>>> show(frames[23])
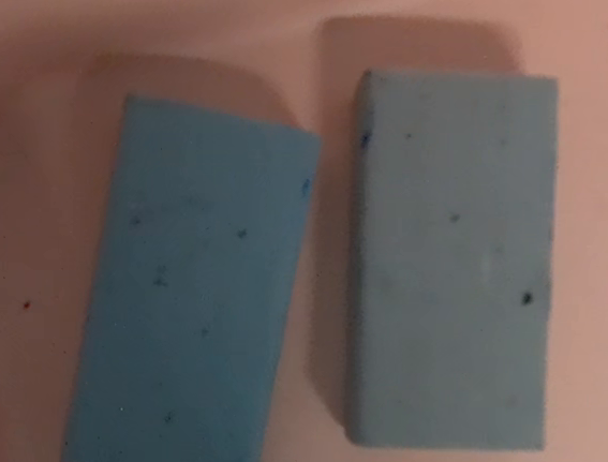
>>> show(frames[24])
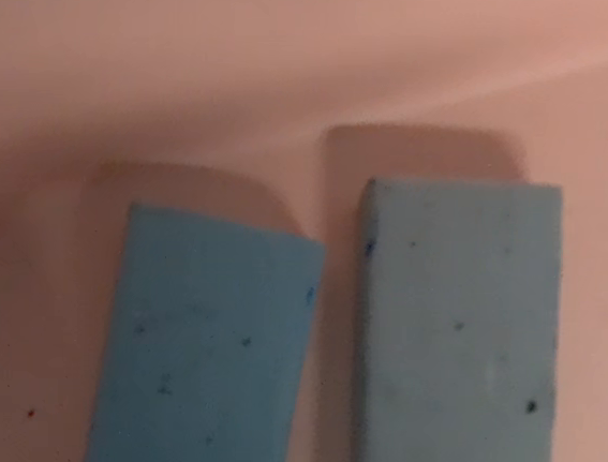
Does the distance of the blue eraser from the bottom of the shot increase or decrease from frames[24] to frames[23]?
Increase.

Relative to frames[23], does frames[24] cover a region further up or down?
Up.

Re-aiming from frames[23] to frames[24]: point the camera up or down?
Up.

